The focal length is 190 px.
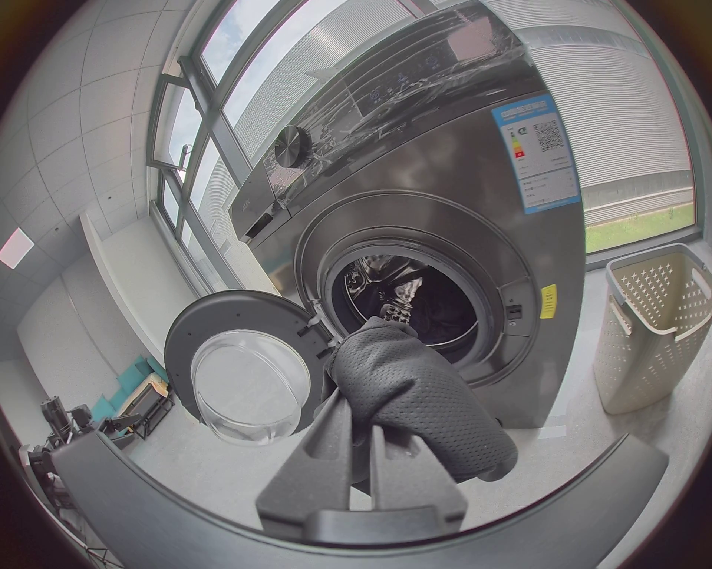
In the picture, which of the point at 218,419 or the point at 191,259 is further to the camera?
the point at 191,259

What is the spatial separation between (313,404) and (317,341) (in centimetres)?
19.1

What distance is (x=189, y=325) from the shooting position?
0.332 m

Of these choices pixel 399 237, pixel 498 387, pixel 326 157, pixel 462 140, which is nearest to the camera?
pixel 462 140

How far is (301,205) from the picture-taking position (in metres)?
0.285

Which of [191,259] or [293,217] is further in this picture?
[191,259]

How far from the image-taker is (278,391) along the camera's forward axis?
15.01 inches

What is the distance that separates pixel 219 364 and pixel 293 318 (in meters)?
0.208

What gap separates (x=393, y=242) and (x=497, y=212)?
13.4 cm

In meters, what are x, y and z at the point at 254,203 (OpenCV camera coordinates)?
(-0.194, -0.154, 0.326)

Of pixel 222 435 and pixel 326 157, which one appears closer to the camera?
pixel 326 157

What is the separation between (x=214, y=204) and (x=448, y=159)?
236.5cm

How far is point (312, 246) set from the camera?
338 mm

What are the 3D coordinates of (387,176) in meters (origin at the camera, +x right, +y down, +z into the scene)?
(0.036, -0.125, 0.206)

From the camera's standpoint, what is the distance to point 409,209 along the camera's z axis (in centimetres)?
22.3

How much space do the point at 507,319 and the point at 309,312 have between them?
408mm

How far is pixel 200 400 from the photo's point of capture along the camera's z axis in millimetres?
341

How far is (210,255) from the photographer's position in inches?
86.99

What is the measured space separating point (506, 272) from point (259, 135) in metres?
1.591

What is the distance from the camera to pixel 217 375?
360mm

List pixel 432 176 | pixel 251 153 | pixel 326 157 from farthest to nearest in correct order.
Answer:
pixel 251 153, pixel 326 157, pixel 432 176

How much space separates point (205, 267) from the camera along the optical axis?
278.6cm

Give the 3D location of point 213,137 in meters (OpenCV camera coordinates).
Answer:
(-1.114, -1.143, 1.045)
